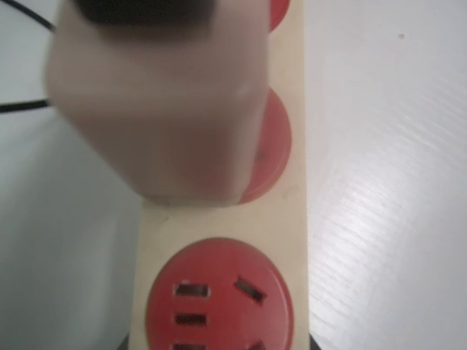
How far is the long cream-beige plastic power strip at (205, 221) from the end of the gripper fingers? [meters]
The long cream-beige plastic power strip at (205, 221) is located 0.044 meters from the end effector's fingertips.
